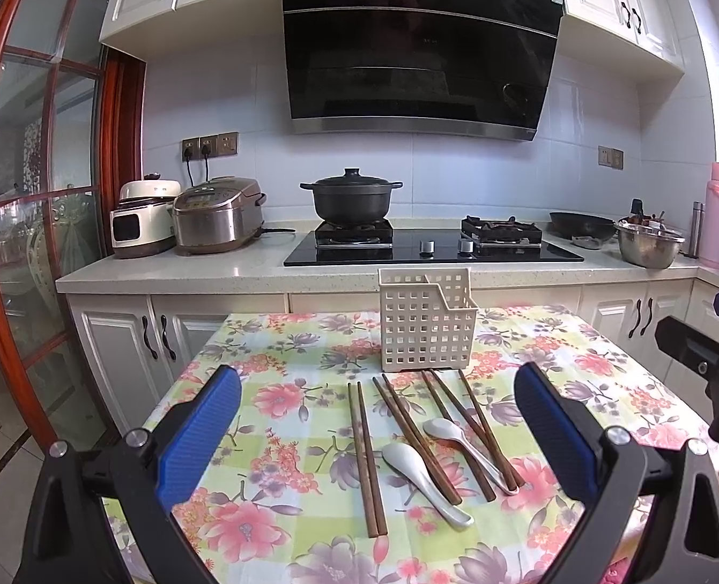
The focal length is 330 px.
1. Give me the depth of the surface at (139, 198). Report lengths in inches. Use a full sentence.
The surface at (139, 198) is at a depth of 34.4in.
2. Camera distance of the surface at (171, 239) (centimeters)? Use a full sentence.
The surface at (171, 239) lies at roughly 98.3cm from the camera.
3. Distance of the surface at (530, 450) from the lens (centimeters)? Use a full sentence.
From where the picture was taken, the surface at (530, 450) is about 32.0cm away.
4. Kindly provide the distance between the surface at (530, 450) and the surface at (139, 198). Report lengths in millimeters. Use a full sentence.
The estimated distance from the surface at (139, 198) to the surface at (530, 450) is 1175mm.
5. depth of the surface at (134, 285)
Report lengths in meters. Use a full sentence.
The surface at (134, 285) appears at a camera distance of 0.704m.
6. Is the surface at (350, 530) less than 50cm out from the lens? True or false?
true
